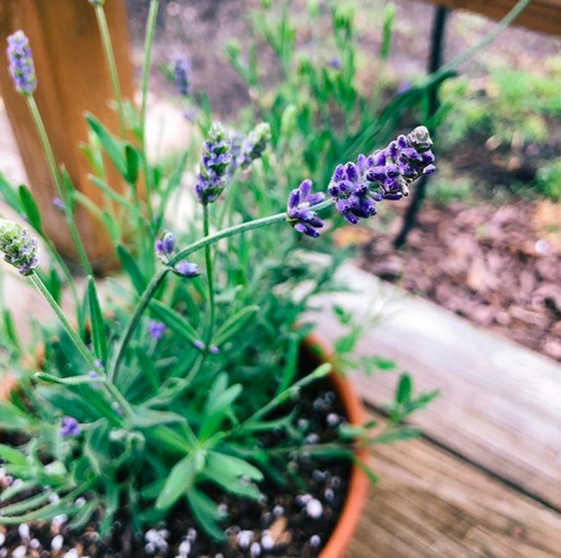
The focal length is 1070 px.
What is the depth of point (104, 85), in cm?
68.7
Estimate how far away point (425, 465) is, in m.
0.695
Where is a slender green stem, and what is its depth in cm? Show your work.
Location: (182, 256)
Edges: (108, 372), (329, 200)
Size in the image = √((329 − 108)² + (372 − 200)²) = 280 px
Real size ≈ 10.8 cm
Distance from the camera = focal length × real size / size in the image = 1070 × 10.8 / 280 = 41.3 cm
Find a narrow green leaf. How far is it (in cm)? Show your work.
Location: (97, 323)
Edges: (90, 275), (103, 364)
Size in the image = √((103 − 90)² + (364 − 275)²) = 90 px
Real size ≈ 4.0 cm
Distance from the camera = focal length × real size / size in the image = 1070 × 4.0 / 90 = 47.6 cm
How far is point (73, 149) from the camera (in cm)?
69.3
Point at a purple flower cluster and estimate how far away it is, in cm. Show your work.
Location: (381, 175)
Edges: (335, 205), (431, 142)
Size in the image = √((431 − 335)² + (205 − 142)²) = 115 px
Real size ≈ 4.1 cm
Distance from the camera = focal length × real size / size in the image = 1070 × 4.1 / 115 = 38.1 cm
